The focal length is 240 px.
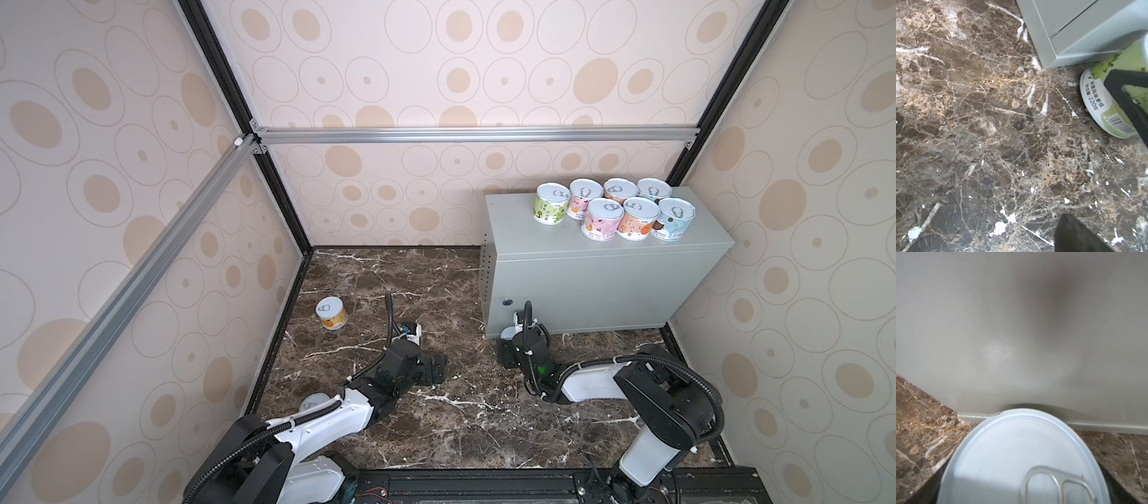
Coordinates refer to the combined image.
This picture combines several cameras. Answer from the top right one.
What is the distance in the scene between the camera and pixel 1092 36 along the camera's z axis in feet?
0.74

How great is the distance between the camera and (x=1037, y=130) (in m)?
0.23

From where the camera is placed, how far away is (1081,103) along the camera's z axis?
277mm

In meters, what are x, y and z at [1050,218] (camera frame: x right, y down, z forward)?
(0.017, 0.067, 0.218)

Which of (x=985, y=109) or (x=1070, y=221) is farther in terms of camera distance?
(x=985, y=109)

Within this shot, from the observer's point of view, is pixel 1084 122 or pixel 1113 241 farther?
pixel 1084 122

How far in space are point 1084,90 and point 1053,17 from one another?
0.07 m

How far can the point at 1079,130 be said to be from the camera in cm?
26.4

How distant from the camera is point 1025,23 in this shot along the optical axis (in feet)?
0.86

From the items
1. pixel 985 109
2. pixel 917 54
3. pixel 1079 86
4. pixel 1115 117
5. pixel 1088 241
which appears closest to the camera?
pixel 1088 241

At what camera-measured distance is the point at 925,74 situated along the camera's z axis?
0.591 feet

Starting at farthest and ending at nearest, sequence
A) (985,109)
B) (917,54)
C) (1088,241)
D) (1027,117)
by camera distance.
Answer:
1. (1027,117)
2. (985,109)
3. (917,54)
4. (1088,241)

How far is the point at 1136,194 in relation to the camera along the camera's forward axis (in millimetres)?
284

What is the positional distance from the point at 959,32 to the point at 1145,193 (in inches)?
9.00

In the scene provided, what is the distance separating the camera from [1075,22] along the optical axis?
22.4cm

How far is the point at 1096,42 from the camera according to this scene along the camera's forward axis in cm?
24.6

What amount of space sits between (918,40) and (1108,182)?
211 mm

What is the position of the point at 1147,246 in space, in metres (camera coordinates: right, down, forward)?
(0.099, 0.094, 0.272)

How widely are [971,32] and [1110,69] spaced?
0.13 metres

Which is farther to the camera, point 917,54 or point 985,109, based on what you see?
point 985,109

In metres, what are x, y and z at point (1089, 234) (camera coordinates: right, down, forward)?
(0.020, 0.033, 0.098)

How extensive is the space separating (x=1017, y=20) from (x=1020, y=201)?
6.59 inches

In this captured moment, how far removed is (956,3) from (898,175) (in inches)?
6.34
